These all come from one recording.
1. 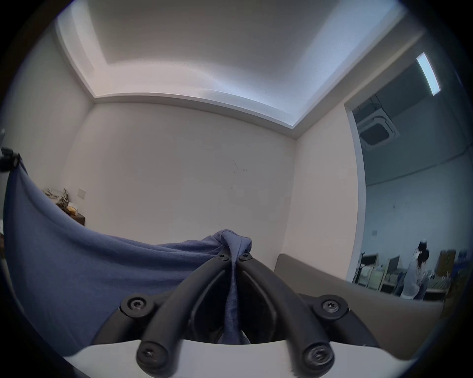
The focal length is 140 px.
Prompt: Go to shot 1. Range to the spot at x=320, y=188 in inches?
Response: about 41.3 inches

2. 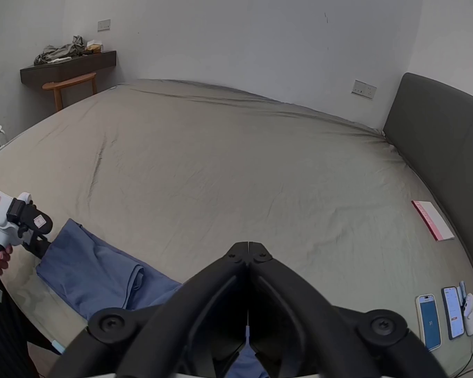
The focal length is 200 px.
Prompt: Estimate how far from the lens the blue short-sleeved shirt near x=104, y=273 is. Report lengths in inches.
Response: about 11.4 inches

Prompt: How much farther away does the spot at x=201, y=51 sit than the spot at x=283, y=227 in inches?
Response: about 27.1 inches

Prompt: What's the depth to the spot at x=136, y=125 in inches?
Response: about 28.8 inches

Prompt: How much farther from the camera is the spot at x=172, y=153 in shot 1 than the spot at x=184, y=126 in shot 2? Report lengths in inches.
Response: 21.8 inches

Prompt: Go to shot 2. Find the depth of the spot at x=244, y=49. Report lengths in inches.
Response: about 42.6 inches

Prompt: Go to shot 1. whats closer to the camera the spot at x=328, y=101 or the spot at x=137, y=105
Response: the spot at x=328, y=101

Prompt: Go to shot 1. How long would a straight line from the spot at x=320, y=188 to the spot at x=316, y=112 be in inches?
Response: about 30.4 inches

